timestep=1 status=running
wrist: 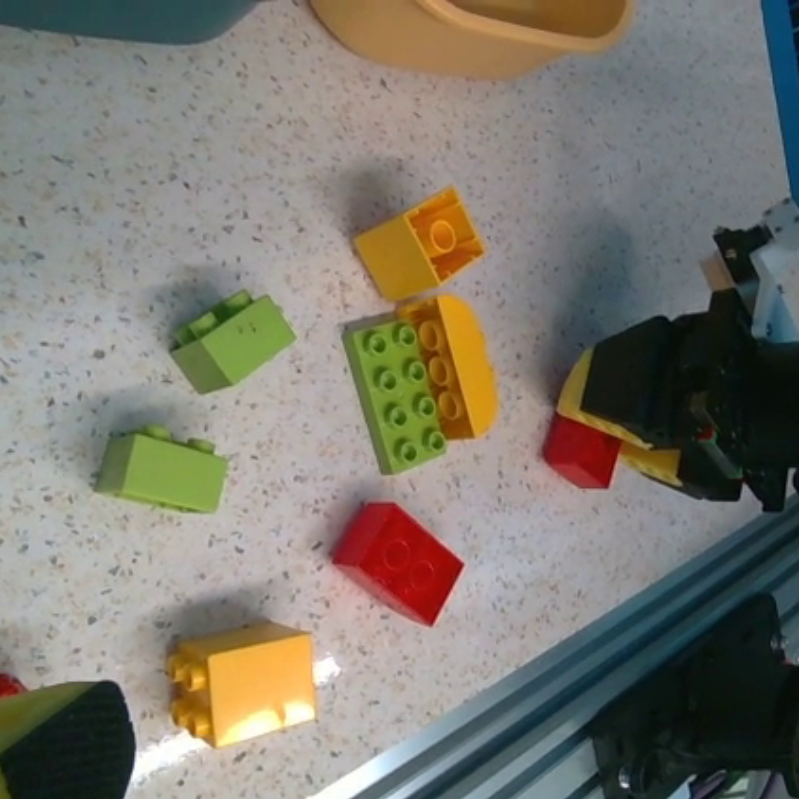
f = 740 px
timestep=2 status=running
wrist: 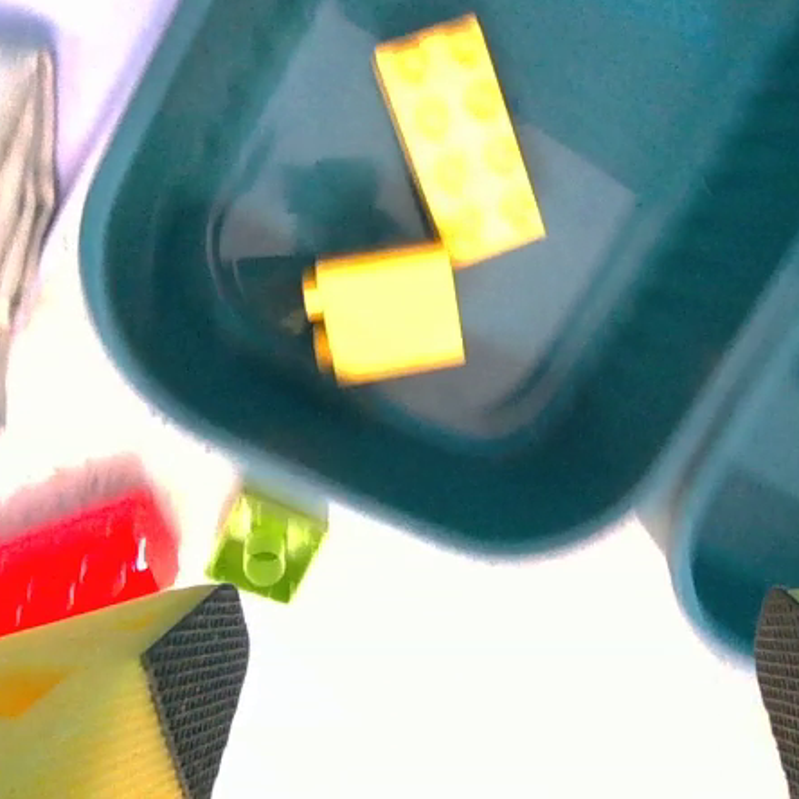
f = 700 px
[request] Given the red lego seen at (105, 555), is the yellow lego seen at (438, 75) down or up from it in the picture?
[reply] up
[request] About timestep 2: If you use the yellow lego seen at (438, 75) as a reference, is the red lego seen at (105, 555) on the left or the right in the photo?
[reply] left
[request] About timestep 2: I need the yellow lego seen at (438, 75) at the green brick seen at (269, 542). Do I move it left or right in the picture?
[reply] left
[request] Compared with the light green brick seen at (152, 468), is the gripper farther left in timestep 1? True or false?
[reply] false
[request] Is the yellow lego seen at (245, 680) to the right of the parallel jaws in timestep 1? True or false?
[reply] false
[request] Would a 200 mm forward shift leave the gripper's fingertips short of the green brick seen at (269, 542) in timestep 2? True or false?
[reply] false
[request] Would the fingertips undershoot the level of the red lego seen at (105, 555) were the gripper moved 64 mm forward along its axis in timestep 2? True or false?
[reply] true
